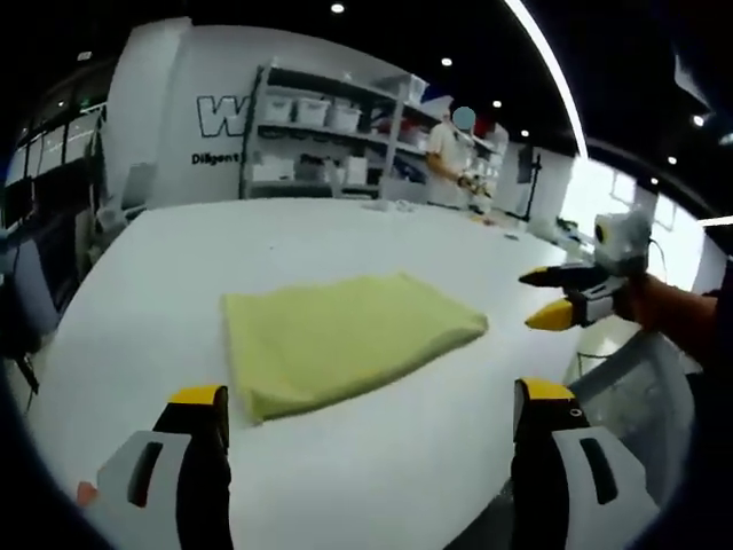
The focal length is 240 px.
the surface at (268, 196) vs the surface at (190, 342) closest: The surface at (190, 342).
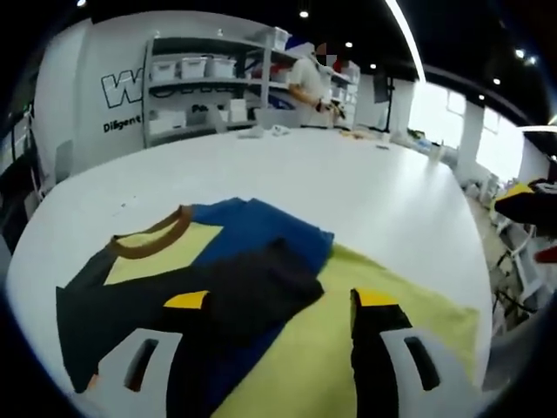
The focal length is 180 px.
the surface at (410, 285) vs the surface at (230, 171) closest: The surface at (410, 285).
